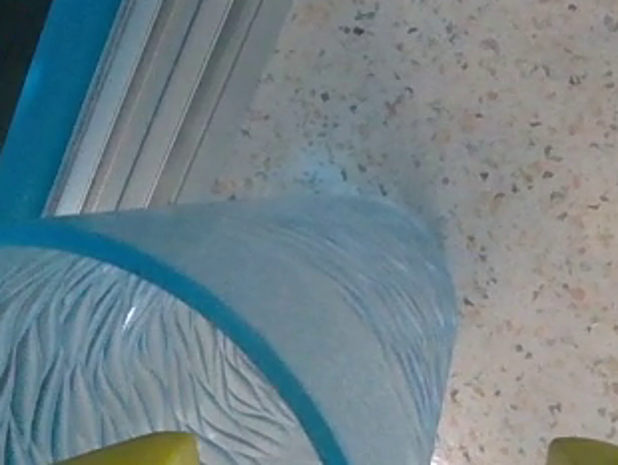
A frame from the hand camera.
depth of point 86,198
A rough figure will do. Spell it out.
two hundred fifty-seven millimetres
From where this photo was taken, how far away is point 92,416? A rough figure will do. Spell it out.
one hundred sixty-eight millimetres
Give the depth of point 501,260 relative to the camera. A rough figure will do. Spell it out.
two hundred nine millimetres
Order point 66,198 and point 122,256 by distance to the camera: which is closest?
point 122,256
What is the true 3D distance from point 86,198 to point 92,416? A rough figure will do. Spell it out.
one hundred six millimetres
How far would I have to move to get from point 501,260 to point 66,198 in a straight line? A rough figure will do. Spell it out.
one hundred forty-three millimetres
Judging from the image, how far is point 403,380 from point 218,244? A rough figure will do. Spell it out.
thirty-six millimetres
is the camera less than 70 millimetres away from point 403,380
no
